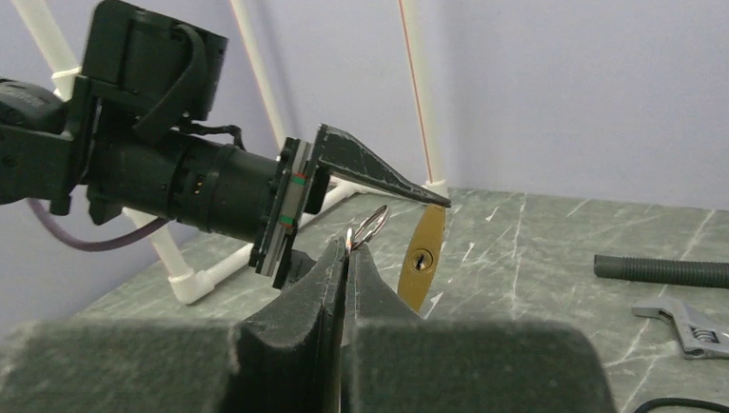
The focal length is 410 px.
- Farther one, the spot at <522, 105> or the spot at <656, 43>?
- Measured from the camera, the farther of the spot at <522, 105> and the spot at <656, 43> is the spot at <522, 105>.
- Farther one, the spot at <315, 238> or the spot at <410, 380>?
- Measured from the camera, the farther of the spot at <315, 238> and the spot at <410, 380> is the spot at <315, 238>.
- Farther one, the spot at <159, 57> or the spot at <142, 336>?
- Measured from the camera, the farther of the spot at <159, 57> and the spot at <142, 336> is the spot at <159, 57>.
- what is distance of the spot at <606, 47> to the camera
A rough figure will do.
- The image puts the spot at <606, 47> at a depth of 53 centimeters.
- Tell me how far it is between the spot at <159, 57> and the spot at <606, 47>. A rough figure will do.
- Straight-line distance, the spot at <159, 57> to the spot at <606, 47>: 54 centimeters.
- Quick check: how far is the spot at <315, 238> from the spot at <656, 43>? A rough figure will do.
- The Euclidean distance from the spot at <315, 238> to the spot at <656, 43> measures 54 centimeters.
